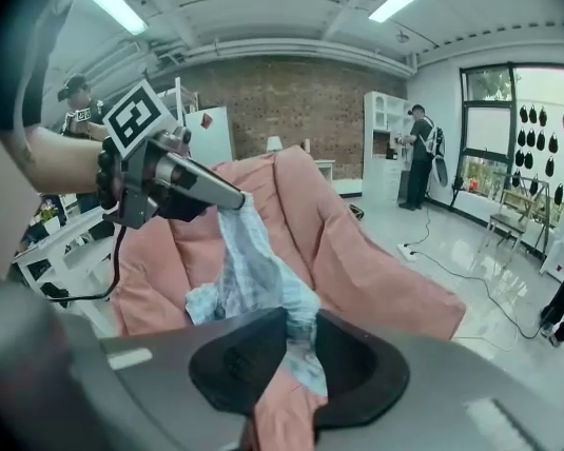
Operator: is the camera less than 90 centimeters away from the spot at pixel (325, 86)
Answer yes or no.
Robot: no
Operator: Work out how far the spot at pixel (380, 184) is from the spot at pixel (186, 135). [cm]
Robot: 288.0 centimeters
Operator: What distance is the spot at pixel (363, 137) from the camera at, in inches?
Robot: 100.9 inches
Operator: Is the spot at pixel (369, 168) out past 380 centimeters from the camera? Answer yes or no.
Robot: no
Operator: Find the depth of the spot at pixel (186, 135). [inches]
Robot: 8.1 inches
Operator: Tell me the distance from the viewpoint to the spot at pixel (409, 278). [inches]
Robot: 10.1 inches
